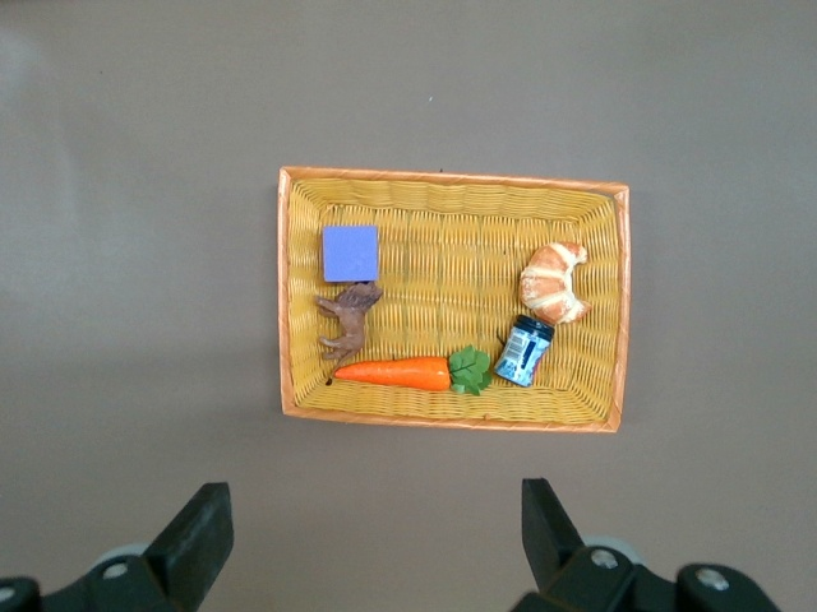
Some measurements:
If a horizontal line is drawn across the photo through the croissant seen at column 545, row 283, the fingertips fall below it.
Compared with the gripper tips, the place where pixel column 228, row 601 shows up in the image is lower.
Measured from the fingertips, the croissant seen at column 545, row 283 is 447 mm away.
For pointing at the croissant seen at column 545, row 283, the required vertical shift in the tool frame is up.
